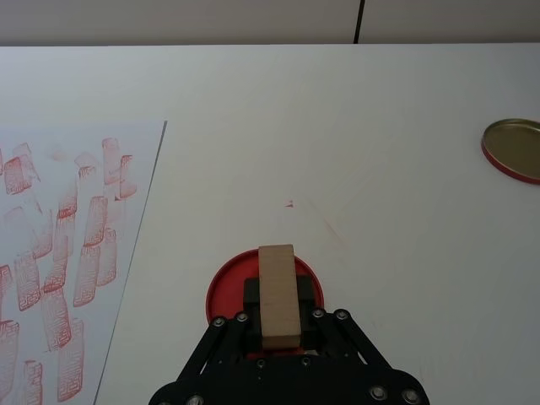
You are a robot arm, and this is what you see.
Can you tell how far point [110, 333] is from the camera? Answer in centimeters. Approximately 20.1 centimeters.
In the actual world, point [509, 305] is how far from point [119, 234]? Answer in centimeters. Best guess: 25.8 centimeters.
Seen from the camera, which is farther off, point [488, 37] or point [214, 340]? I think point [488, 37].
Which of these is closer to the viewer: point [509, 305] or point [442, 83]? Point [509, 305], it seems.
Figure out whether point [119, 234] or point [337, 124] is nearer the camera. Point [119, 234].
